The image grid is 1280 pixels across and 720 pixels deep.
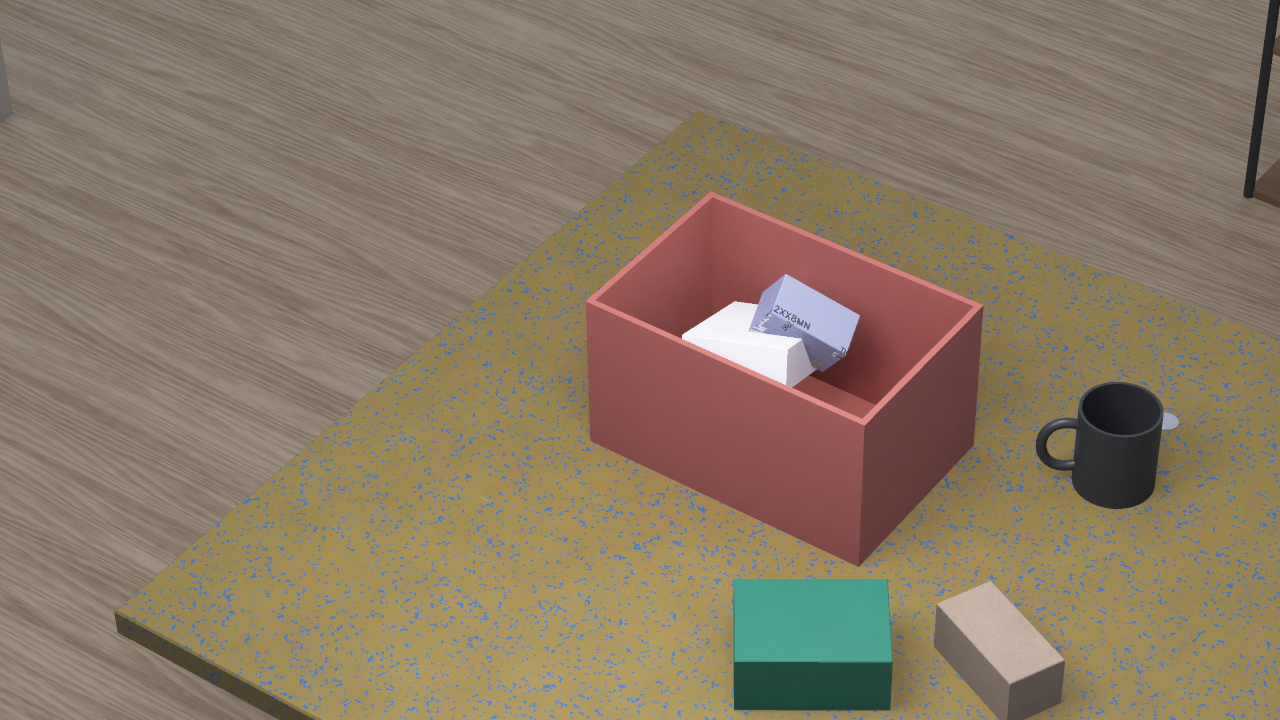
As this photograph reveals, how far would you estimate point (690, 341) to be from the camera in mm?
2872

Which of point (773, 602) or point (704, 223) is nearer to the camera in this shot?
point (773, 602)

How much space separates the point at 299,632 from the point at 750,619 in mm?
404

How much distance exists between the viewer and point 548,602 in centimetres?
280.6

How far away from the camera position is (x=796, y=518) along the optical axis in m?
2.849

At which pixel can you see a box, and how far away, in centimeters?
(806, 320), 286.0 centimeters

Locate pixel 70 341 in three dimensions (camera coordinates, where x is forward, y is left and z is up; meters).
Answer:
(4.135, 0.748, 0.024)

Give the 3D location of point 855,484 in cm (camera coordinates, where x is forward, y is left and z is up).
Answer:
(277.4, -19.0, -11.0)

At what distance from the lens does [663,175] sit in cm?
328.6

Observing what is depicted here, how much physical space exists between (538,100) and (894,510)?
179.5 cm

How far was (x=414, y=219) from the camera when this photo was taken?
14.188 feet

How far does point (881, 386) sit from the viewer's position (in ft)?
9.776

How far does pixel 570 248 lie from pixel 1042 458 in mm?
572

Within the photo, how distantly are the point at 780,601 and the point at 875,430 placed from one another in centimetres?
17.2

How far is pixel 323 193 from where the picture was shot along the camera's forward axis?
437.3 cm

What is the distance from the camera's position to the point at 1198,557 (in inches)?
111.70

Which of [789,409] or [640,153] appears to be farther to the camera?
[640,153]

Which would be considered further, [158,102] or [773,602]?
[158,102]
